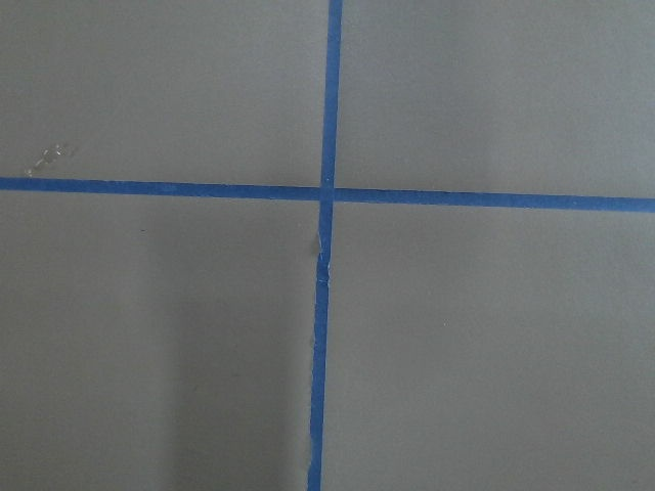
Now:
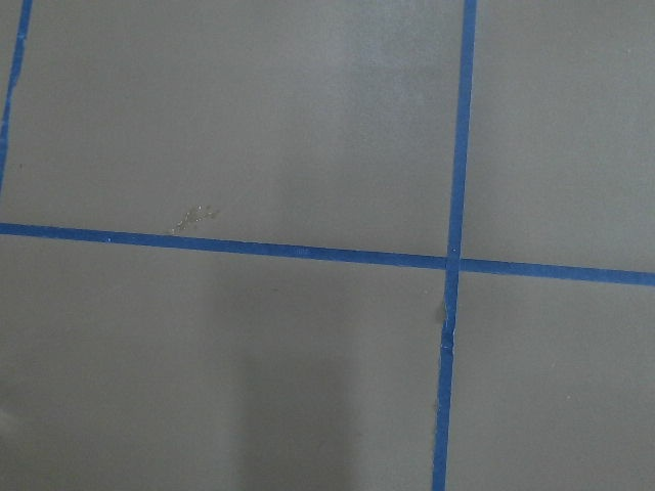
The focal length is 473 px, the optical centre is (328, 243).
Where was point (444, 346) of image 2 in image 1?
[319, 279]
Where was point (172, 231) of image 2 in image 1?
[28, 173]
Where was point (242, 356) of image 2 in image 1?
[110, 302]
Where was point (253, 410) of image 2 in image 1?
[124, 357]
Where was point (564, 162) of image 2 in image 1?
[439, 82]
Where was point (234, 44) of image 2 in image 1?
out of view
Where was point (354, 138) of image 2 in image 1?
[220, 64]
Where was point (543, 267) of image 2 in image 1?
[419, 193]
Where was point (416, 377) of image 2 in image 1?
[291, 313]
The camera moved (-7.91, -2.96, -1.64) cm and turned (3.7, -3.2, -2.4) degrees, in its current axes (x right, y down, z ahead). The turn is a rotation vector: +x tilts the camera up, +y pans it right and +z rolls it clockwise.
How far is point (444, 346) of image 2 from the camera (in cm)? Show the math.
Same point in image 1: (319, 279)
Lens distortion: small
Corrected for the turn = (319, 279) rotated by (-3.7, 3.2, 2.4) degrees = (343, 310)
Shift in x = 343 − 444 = -101 px
Pixels from centre = 343 − 328 = 15 px
Depth = (focal length × move right − pixels from centre × move ahead) / shift = (473 × (-7.91) − 15 × (-1.64)) / (-101) = (-3741.43 − (-24.6)) / (-101) = -3716.83 / (-101) = 36.8 cm
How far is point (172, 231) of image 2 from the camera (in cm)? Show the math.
Same point in image 1: (28, 173)
Lens distortion: small
Corrected for the turn = (28, 173) rotated by (-3.7, 3.2, 2.4) degrees = (68, 194)
Shift in x = 68 − 172 = -104 px
Pixels from centre = 68 − 328 = -260 px
Depth = (focal length × move right − pixels from centre × move ahead) / shift = (473 × (-7.91) − (-260) × (-1.64)) / (-104) = (-3741.43 − 426.4) / (-104) = -4167.83 / (-104) = 40.1 cm
